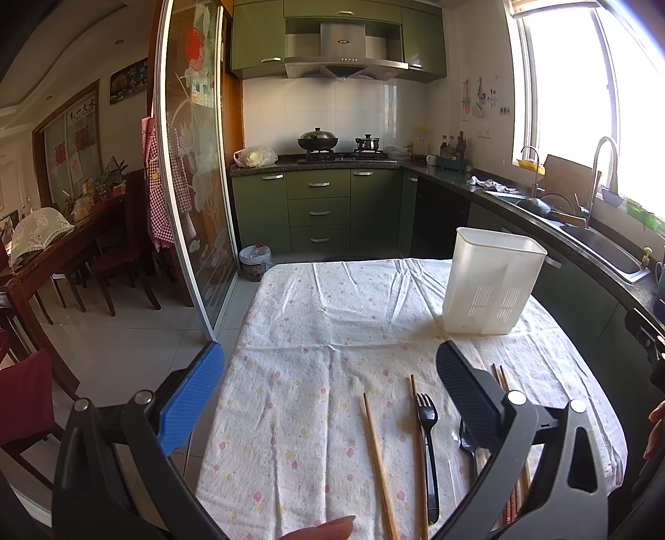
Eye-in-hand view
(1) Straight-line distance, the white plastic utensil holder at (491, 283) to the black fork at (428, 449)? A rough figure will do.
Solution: Approximately 24 cm.
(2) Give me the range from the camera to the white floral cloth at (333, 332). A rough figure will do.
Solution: Its depth is about 39 cm.
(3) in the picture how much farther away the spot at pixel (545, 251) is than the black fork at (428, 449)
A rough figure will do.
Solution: By about 6 cm.
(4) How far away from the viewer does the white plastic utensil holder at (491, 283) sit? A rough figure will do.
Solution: Estimated at 31 cm.
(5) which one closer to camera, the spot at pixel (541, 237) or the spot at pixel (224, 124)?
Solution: The spot at pixel (541, 237) is in front.
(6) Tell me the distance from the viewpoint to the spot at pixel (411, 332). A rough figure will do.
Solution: 38 cm.
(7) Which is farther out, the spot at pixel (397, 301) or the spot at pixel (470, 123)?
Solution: Probably the spot at pixel (470, 123).
